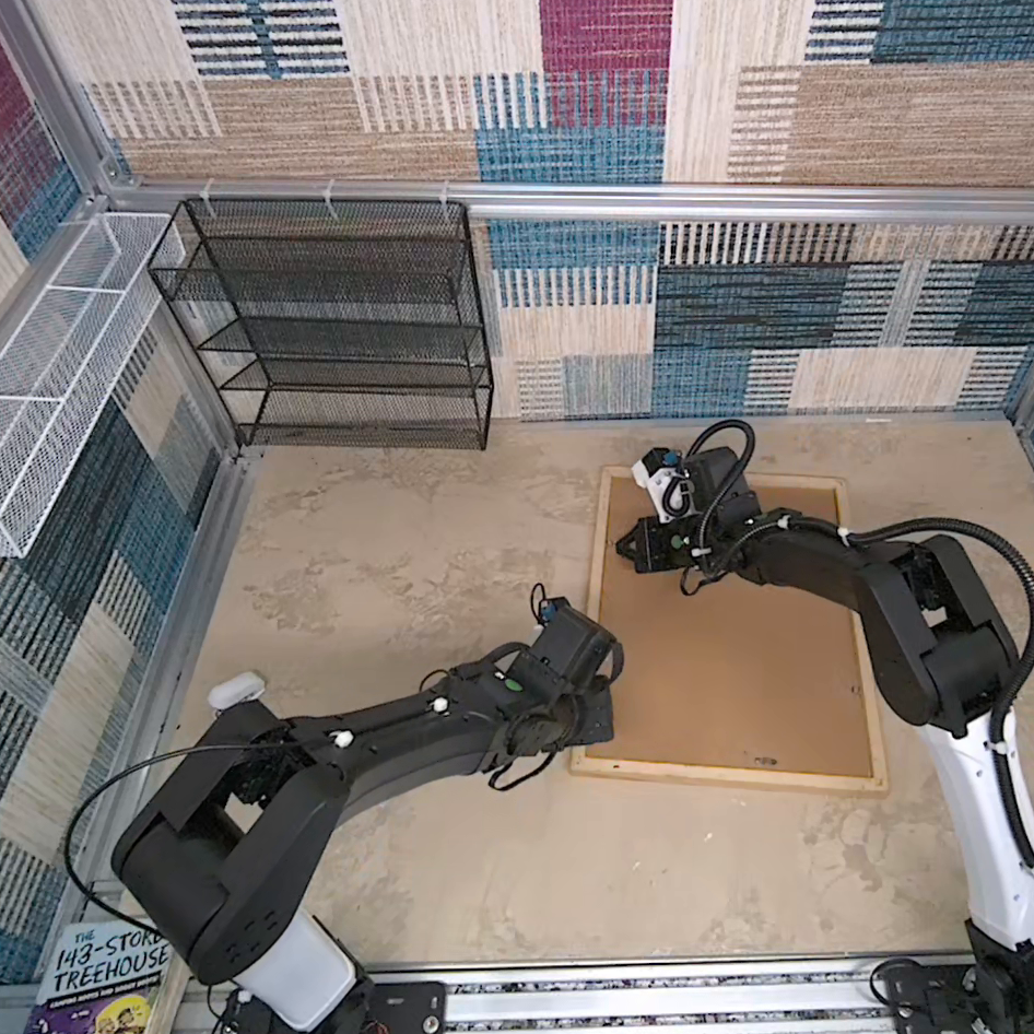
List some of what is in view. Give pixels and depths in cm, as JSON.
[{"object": "black wire mesh shelf", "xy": [315, 322], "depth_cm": 112.4}, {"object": "white wire mesh basket", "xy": [91, 318], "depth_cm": 87.3}]
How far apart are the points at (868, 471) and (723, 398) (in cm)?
23.8
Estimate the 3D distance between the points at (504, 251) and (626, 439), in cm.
31.4
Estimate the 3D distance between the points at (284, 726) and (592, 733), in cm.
37.9
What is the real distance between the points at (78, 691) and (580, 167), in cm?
80.9
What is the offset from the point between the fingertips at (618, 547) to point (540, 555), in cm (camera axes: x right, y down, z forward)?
-10.2, 1.3, 2.4
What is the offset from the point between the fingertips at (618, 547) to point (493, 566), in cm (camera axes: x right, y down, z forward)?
-16.2, 2.6, 0.9
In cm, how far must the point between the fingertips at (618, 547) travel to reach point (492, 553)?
16.7
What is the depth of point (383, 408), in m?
1.240
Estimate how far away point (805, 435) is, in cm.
122.6
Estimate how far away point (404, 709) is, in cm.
57.2
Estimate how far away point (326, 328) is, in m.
1.133
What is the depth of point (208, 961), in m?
0.434
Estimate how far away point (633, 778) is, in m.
0.890
